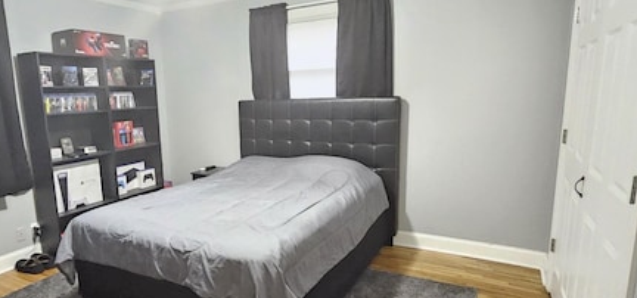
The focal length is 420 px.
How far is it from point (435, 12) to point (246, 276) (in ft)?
8.66

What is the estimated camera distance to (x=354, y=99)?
3.74m

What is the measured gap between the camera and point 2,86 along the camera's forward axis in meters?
3.11

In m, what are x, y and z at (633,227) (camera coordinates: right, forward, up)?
(0.93, 1.35, -0.24)

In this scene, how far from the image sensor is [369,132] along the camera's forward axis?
3.72 metres

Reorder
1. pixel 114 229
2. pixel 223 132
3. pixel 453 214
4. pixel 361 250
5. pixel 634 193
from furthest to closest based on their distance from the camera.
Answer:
pixel 223 132, pixel 453 214, pixel 361 250, pixel 114 229, pixel 634 193

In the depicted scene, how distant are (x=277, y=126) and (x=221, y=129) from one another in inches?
32.2

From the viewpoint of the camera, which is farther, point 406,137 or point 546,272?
point 406,137

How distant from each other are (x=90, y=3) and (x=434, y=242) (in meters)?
3.89

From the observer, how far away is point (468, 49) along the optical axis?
3478 millimetres

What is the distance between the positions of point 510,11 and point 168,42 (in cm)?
340

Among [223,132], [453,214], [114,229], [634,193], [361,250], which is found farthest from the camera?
[223,132]

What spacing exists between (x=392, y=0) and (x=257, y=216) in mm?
2228

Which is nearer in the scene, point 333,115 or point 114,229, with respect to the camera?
point 114,229

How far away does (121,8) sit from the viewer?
4260 mm

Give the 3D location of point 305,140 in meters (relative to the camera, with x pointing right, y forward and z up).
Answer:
(-0.13, 3.98, 0.07)

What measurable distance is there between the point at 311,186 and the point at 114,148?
2060 millimetres

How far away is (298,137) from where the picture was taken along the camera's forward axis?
401 centimetres

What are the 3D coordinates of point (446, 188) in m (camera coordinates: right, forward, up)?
(1.06, 3.68, -0.34)

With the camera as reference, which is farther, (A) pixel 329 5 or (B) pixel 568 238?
(A) pixel 329 5

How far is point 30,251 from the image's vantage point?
342 cm

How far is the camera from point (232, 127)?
4495mm

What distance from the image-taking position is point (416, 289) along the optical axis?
3.02m
